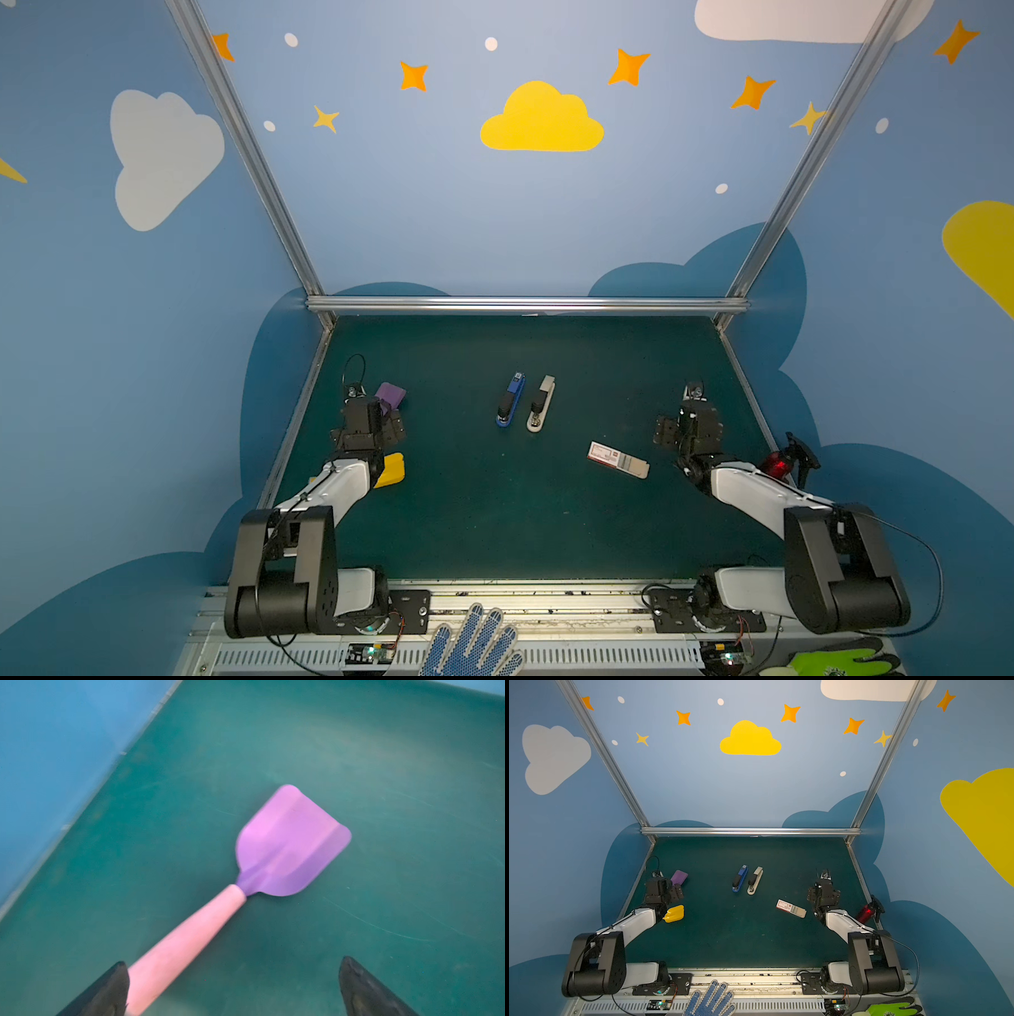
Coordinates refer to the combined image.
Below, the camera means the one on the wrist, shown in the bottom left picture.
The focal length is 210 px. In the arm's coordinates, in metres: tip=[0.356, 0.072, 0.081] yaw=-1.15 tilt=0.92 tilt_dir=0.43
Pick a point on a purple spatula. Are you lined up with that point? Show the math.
Purple spatula: pixel (289, 842)
Where the gripper would land if it went straight down: (230, 964)
Offset right in the picture ≈ 0.051 m
Offset up in the picture ≈ 0.085 m
Picture right, in the arm's axes = (cos(yaw), sin(yaw)) = (cos(-1.15), sin(-1.15)) = (0.408, -0.913)
Picture up, in the arm's axes = (-sin(yaw), cos(yaw)) = (0.913, 0.408)
Move = offset right × picture right + offset up × picture up = 0.051 × (0.408, -0.913) + 0.085 × (0.913, 0.408) = (0.098, -0.012) m
New position = tip + move = (0.356, 0.072) + (0.098, -0.012) = (0.454, 0.060) m
Length of the move = √(0.098² + (-0.012)²) = 0.099 m
Lined up (within 0.02 m)? 0.099 ≥ 0.02, so no
